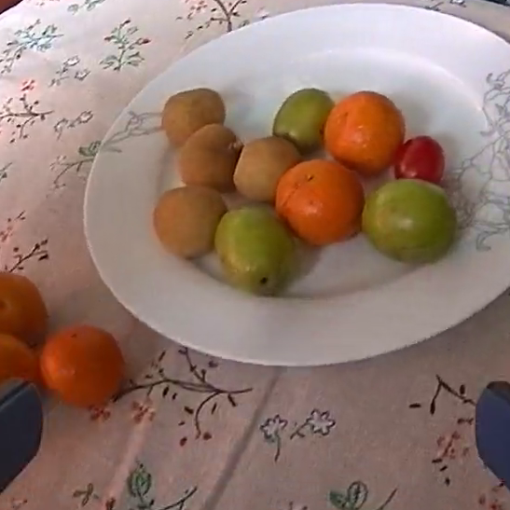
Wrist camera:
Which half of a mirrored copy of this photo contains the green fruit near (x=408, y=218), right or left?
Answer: left
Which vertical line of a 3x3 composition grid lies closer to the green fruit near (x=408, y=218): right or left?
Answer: right
